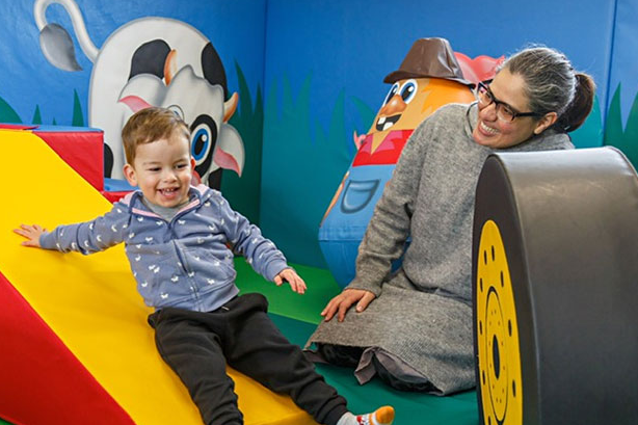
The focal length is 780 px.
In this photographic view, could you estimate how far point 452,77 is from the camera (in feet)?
9.76

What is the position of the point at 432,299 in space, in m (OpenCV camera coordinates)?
(0.33, 0.25, 2.27)

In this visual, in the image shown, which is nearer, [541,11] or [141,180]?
[141,180]

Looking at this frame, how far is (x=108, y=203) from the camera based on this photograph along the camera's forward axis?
2.25 meters

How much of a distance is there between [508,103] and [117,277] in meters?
1.13

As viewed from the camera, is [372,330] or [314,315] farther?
[314,315]

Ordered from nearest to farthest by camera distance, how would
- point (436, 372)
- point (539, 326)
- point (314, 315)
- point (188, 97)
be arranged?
point (539, 326)
point (436, 372)
point (314, 315)
point (188, 97)

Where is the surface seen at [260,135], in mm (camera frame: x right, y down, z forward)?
(-316, -414, 4218)

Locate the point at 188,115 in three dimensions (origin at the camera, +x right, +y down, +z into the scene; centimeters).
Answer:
(-62, -46, 375)

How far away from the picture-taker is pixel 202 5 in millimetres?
3760

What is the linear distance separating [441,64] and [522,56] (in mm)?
894

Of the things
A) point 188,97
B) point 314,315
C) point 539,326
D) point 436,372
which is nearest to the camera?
point 539,326

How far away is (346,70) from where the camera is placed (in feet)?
12.6

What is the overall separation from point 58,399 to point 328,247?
1418 mm

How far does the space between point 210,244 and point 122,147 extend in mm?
1714

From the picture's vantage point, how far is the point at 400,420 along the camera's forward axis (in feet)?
6.52

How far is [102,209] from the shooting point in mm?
2193

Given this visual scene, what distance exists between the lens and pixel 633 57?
2.93 meters

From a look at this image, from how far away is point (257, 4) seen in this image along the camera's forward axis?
13.3 ft

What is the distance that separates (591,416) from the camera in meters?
1.27

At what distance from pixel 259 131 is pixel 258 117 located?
0.24 ft

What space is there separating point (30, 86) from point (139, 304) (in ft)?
4.97

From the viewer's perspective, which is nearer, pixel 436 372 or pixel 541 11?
pixel 436 372
